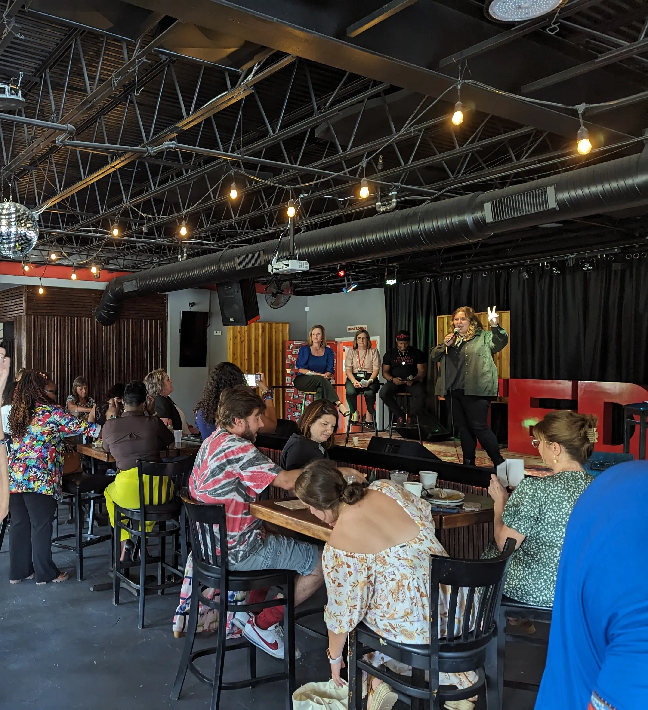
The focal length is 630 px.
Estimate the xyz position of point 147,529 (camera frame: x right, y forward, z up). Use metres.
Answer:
(-1.23, 4.43, -1.22)

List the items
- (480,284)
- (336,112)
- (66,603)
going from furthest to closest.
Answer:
(480,284) → (336,112) → (66,603)

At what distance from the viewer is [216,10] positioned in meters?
2.83

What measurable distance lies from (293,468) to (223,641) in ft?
3.43

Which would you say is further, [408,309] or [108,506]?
[408,309]

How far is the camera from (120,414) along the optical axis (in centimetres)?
563

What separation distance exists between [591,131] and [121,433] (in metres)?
3.93

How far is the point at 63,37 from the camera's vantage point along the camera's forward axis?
14.3 feet

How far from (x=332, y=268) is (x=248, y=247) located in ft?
12.9

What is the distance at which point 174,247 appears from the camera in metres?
11.0

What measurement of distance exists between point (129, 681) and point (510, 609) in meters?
1.83

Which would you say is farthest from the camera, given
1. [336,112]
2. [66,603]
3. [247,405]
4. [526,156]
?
[526,156]

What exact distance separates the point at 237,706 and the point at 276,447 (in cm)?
292

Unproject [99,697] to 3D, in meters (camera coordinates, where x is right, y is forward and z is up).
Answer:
(-1.00, 2.84, -1.54)

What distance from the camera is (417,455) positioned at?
14.4ft

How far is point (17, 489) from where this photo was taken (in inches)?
169

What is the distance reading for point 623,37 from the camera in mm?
3926

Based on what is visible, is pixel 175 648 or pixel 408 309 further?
pixel 408 309

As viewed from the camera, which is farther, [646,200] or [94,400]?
[94,400]

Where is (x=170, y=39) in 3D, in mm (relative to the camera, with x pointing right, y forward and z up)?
(-891, 3684, 1832)

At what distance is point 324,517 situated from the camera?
2496 mm

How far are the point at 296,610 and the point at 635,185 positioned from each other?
3.61m

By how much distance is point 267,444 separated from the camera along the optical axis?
569cm
